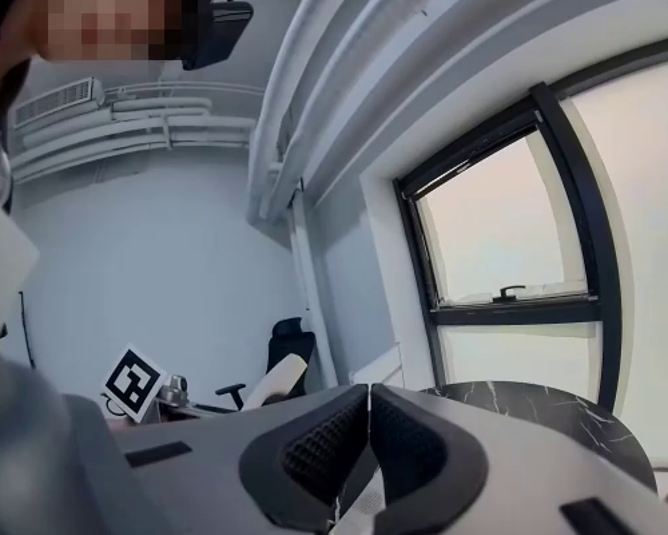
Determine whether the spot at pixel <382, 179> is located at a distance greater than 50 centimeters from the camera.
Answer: yep
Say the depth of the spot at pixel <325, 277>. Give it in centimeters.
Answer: about 178.9 centimeters
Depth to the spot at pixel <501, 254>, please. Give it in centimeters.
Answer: about 76.2 centimeters
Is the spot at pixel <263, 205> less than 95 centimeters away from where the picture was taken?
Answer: nope
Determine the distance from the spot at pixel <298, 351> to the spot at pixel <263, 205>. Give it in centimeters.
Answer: about 132.5 centimeters
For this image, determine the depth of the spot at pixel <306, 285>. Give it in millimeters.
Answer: about 1576 millimeters
